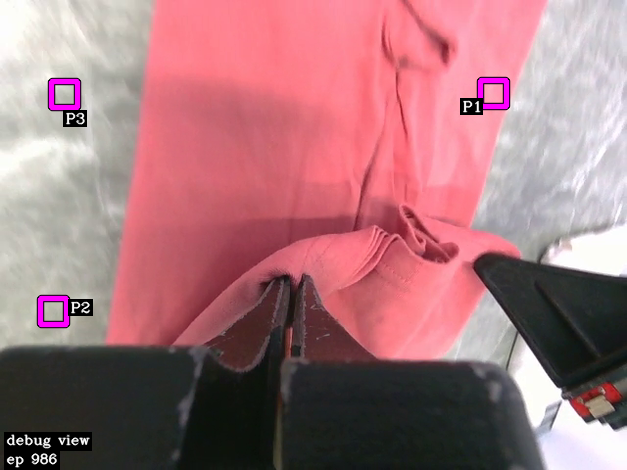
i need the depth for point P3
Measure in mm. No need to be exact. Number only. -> 146
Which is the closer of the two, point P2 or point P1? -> point P2
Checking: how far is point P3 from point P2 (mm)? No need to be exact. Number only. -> 94
